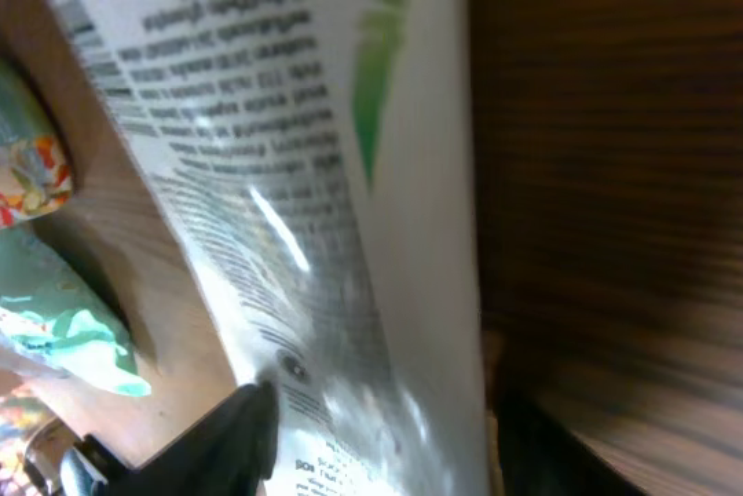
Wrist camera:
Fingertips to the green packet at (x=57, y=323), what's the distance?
19.2 cm.

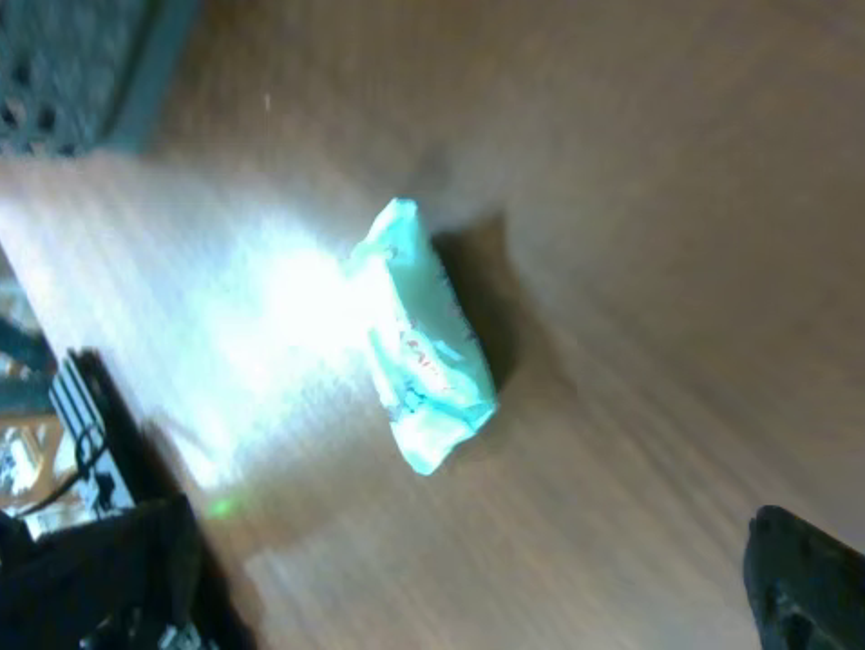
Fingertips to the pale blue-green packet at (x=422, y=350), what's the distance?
18.7 cm.

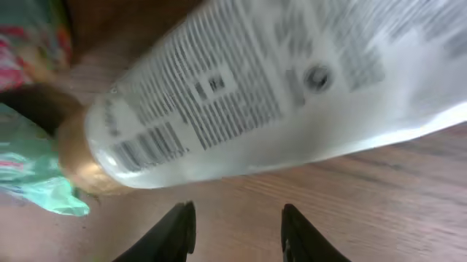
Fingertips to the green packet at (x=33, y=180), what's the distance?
14.5 cm.

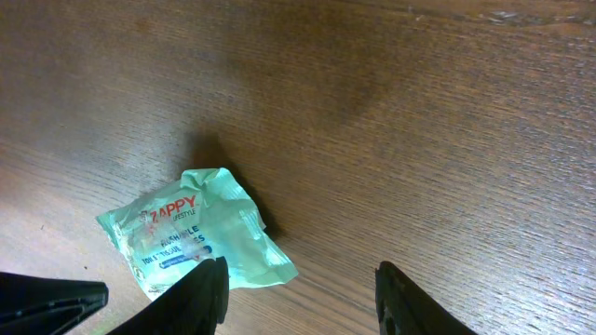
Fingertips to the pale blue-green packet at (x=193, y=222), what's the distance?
8.5 cm.

